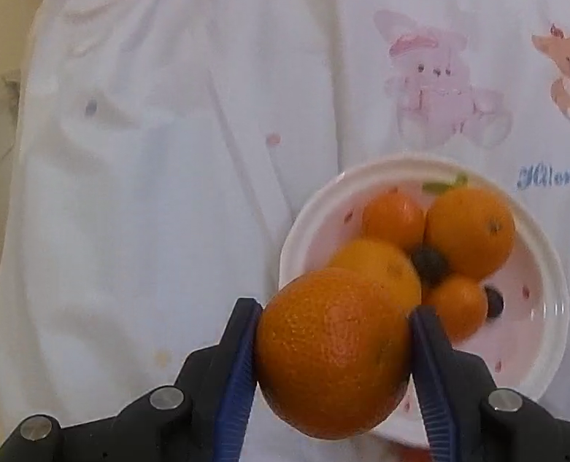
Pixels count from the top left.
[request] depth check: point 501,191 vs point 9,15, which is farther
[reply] Point 9,15.
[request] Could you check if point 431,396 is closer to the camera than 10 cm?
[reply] yes
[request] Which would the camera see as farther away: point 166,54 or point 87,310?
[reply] Point 166,54 is further.
